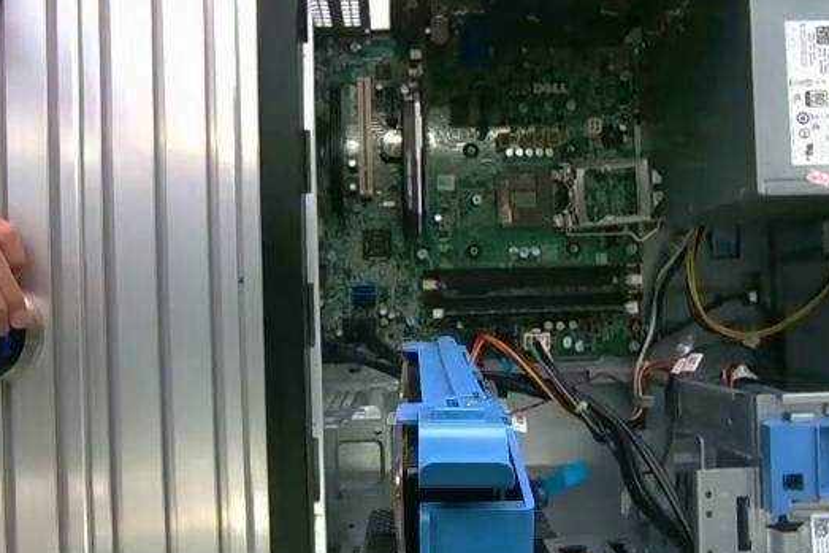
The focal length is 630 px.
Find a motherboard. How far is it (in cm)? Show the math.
Position in the image: (487, 184)
Endpoints: (486, 56), (486, 331)
Span in the image = 331 - 56 = 275 px
Real span: about 20.6 cm
Distance from the camera = focal length * real span / span in the image = 630 * 20.6 / 275 = 47.2 cm
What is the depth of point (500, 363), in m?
0.44
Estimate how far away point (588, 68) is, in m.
0.47
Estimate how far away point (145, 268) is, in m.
0.48
